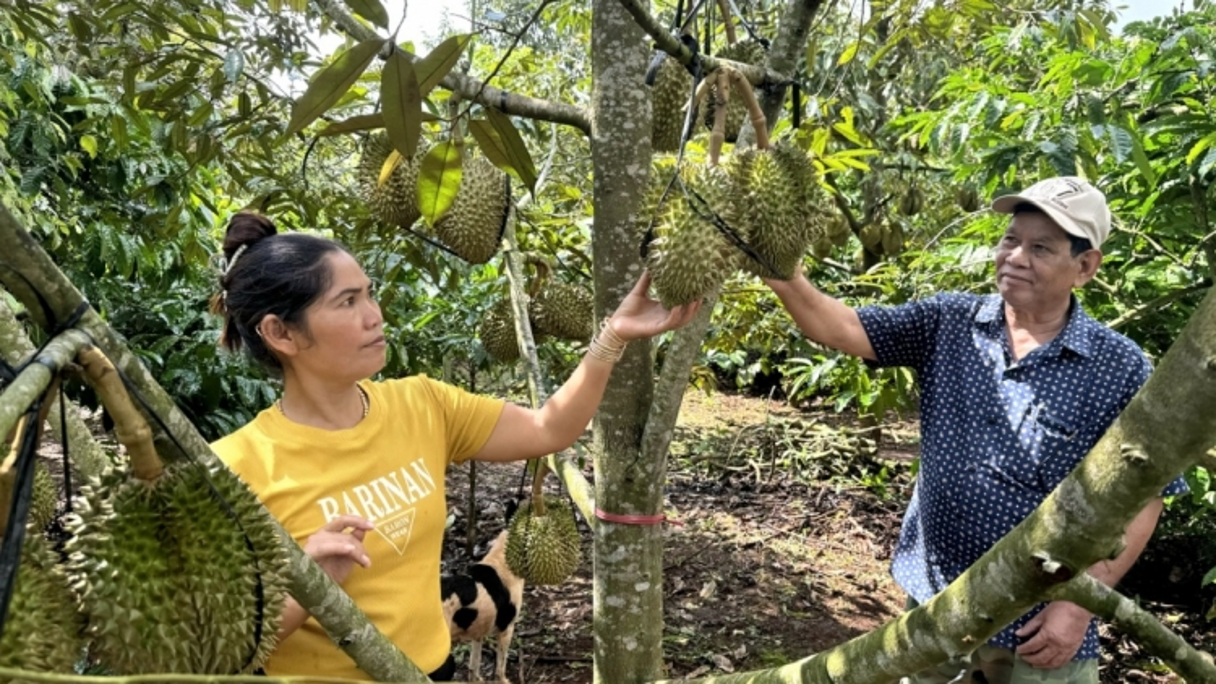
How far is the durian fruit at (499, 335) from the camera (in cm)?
261.7
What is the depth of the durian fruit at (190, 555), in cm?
73.1
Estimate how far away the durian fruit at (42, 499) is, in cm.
189.0
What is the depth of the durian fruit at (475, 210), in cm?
188.2
